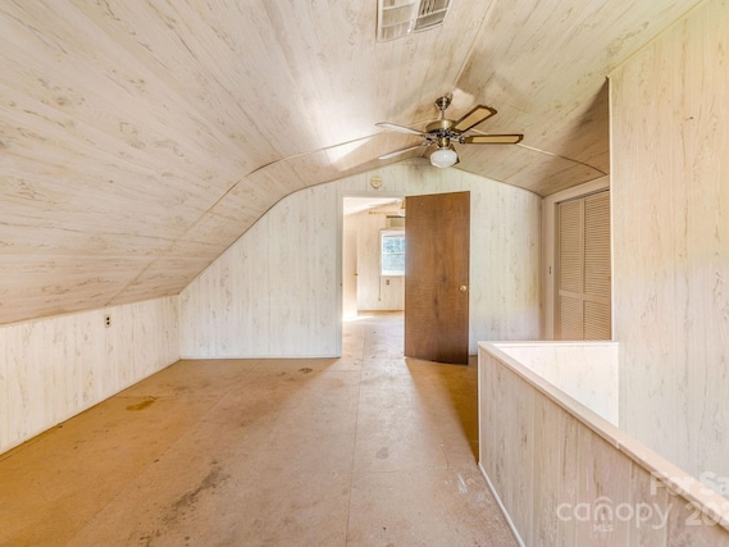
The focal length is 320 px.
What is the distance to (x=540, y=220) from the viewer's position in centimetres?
400

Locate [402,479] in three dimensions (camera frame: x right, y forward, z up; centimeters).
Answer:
(22, 181, -117)

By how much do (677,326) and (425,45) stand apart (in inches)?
76.6

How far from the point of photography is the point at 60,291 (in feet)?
7.47

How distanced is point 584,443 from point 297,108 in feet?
7.11

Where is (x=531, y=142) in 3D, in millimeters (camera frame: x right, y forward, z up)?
(1515, 2856, 1183)

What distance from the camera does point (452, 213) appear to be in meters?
3.77

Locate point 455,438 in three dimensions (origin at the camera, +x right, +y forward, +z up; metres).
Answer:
(0.63, 2.19, -1.14)

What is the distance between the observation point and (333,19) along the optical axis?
4.63 ft

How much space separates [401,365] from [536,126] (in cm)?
271

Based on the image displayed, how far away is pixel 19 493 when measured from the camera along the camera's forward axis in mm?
1752

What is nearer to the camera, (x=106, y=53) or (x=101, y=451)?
(x=106, y=53)

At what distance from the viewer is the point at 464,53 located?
186cm

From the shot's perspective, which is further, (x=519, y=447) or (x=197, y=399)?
(x=197, y=399)

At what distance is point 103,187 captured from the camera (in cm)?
172

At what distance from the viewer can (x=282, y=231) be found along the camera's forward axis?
3979 millimetres

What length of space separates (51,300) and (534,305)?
469 centimetres

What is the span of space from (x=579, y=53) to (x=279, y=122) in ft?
6.02

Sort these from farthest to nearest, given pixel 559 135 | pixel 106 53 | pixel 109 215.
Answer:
pixel 559 135 > pixel 109 215 > pixel 106 53

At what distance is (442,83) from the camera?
85.3 inches

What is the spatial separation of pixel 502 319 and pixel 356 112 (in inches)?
121

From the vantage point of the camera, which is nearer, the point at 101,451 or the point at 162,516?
the point at 162,516

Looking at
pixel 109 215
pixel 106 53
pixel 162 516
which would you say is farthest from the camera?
pixel 109 215
